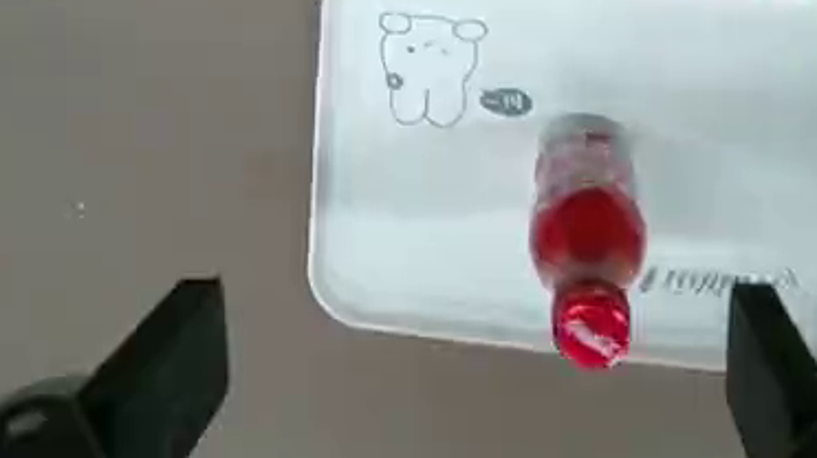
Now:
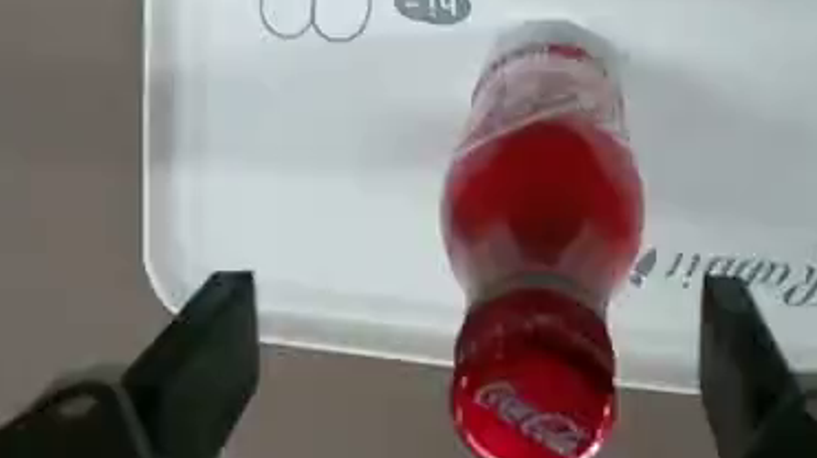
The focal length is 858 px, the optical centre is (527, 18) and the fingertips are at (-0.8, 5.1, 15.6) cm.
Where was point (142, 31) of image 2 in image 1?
[312, 120]
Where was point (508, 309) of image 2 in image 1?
[576, 287]
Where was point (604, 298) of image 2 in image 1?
[626, 286]
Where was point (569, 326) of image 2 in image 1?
[609, 296]
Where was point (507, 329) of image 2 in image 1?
[577, 296]
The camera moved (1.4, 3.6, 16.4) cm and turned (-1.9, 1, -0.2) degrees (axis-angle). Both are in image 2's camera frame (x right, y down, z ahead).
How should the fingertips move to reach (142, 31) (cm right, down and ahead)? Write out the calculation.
In image 1: (312, 120)
Lens distortion: small
With the camera's turn undone = (312, 120) rotated by (1.9, -1, 0.2) degrees = (296, 91)
Parallax in x = 296 - 142 = 154 px
Pixels from centre = 296 - 527 = -231 px
Depth = (focal length · move right - pixels from centre · move ahead) / parallax = (858 · 1.4 - (-231) · 16.4) / 154 = (1201.2 - (-3788.4)) / 154 = 4989.6 / 154 = 32.4 cm
Right of the camera ≈ -14.7 cm
Down from the camera ≈ 0.5 cm
Offset = (right, down, depth) - fingertips = (-14.7, 0.5, 32.4) - (-0.8, 5.1, 15.6) = (-13.9, -4.6, 16.8) cm
Between the fingers? no
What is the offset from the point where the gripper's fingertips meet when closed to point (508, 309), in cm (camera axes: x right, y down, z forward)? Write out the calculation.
In image 1: (576, 287)
Lens distortion: small
With the camera's turn undone = (576, 287) rotated by (1.9, -1, 0.2) degrees = (560, 256)
Parallax in y = 256 - 309 = -53 px
Pixels from centre = 256 - 18 = 238 px
Depth = (focal length · move down - pixels from centre · move ahead) / parallax = (858 · 3.6 - 238 · 16.4) / (-53) = (3088.8 - 3903.2) / (-53) = -814.4 / (-53) = 15.4 cm
Right of the camera = (x - centre x) · depth / focal length = (508 - 527) · 15.4 / 858 = -0.3 cm
Down from the camera = (y - centre y) · depth / focal length = (309 - 18) · 15.4 / 858 = 5.2 cm
Offset = (right, down, depth) - fingertips = (-0.3, 5.2, 15.4) - (-0.8, 5.1, 15.6) = (0.5, 0.1, -0.2) cm
Between the fingers? yes
